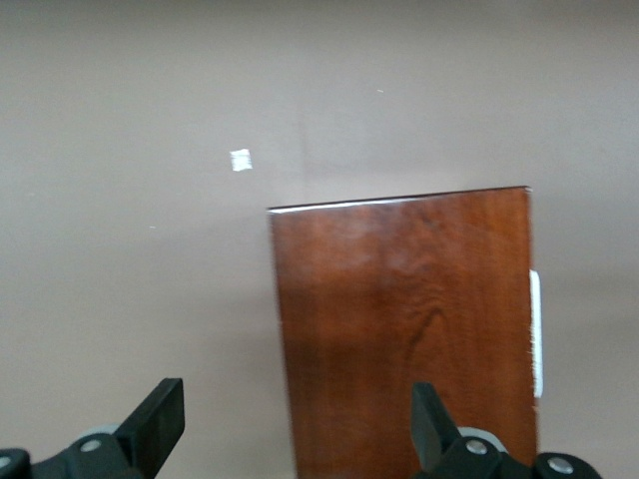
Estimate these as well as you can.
Looking through the camera, point (240, 128) is about 56.6cm away.
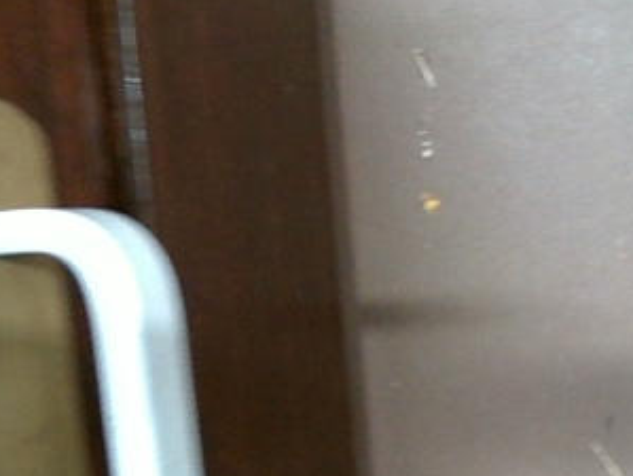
Looking through the camera, point (189, 286) is about 19.7cm away.
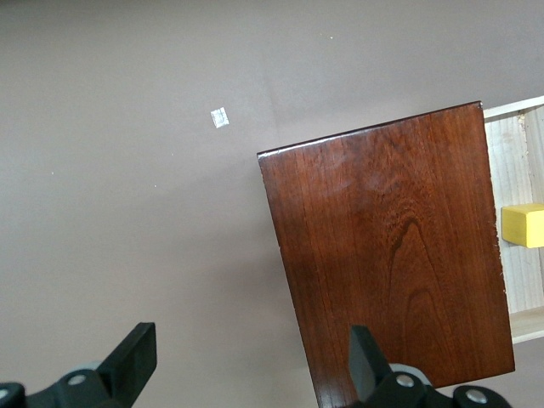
Looking through the camera, point (356, 230) is about 38.3cm away.
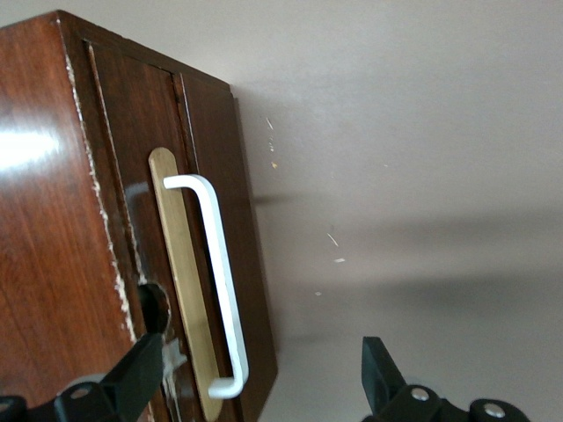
Looking through the camera, point (533, 274) is about 32.6cm away.
